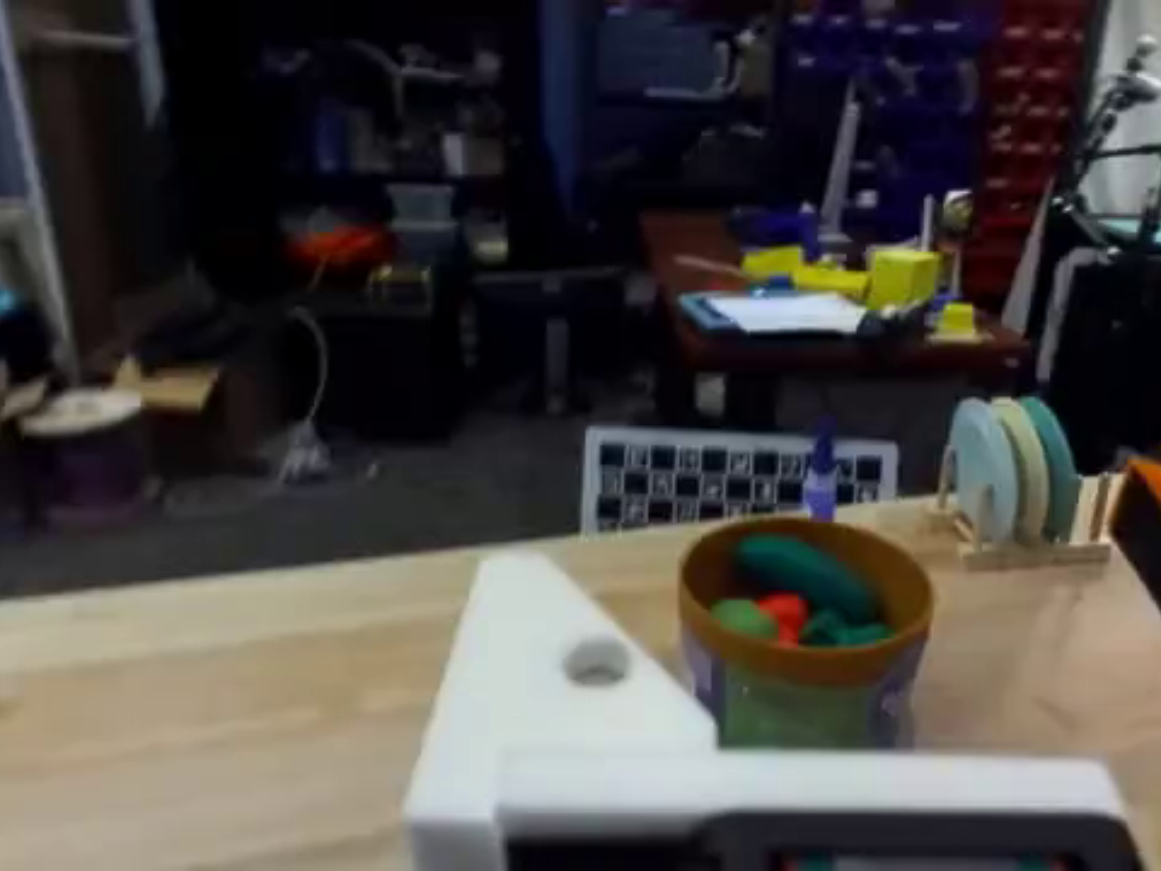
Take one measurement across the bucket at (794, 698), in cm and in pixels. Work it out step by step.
True span ≈ 12.4 cm
Edges: (683, 632), (927, 632)
Span in pixels = 927 - 683 = 244 px
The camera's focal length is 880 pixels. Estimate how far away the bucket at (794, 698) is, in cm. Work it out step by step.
Distance from the camera = focal length · true span / span in pixels = 880 · 12.4 / 244 = 44.7 cm
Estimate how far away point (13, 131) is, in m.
2.900
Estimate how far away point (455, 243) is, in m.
3.933
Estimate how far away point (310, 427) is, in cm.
311.4
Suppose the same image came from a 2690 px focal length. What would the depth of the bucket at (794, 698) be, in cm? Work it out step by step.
Distance from the camera = focal length · true span / span in pixels = 2690 · 12.4 / 244 = 136.7 cm
